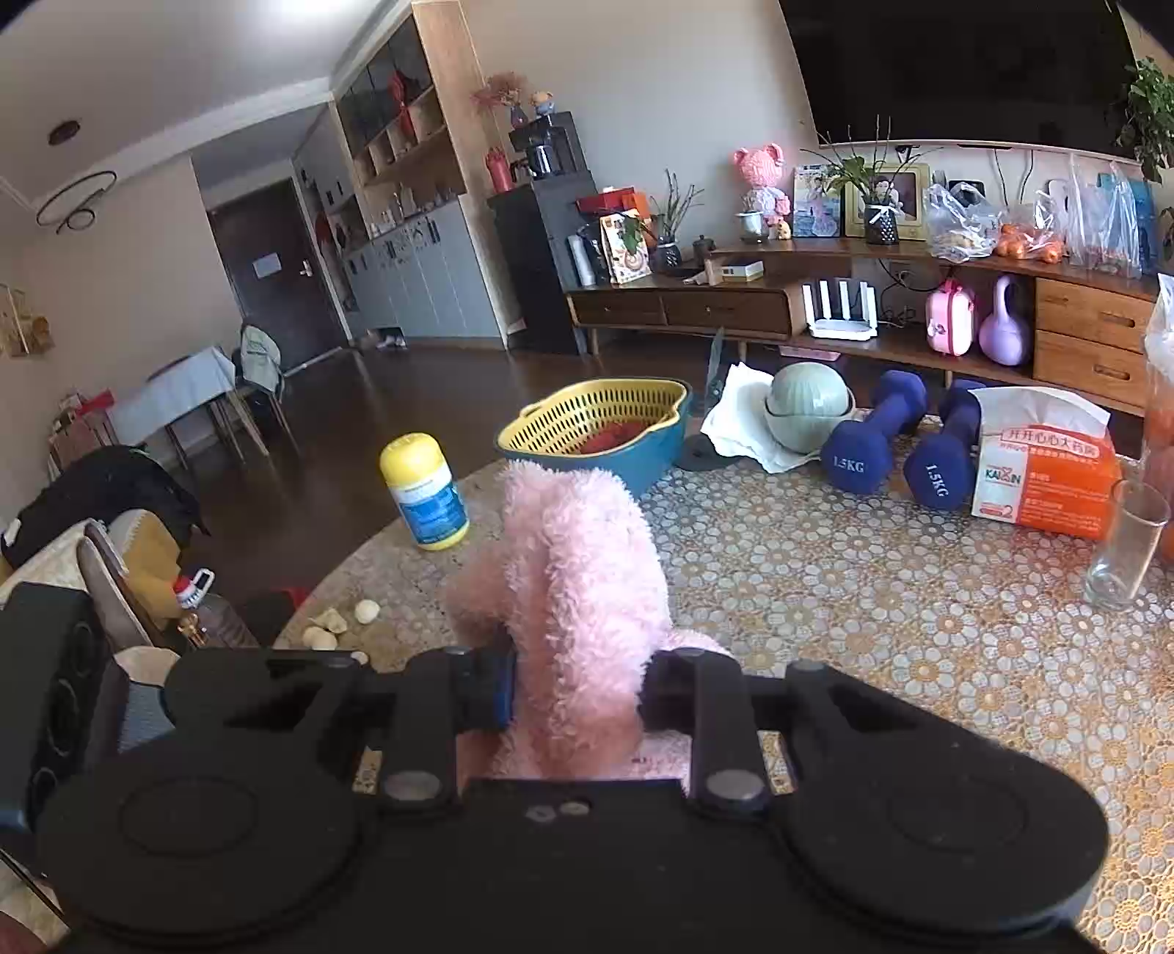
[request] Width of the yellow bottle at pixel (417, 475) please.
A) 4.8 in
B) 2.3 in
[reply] B) 2.3 in
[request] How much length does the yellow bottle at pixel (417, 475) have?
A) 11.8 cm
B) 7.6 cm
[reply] A) 11.8 cm
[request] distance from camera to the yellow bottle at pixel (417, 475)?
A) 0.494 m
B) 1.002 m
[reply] A) 0.494 m
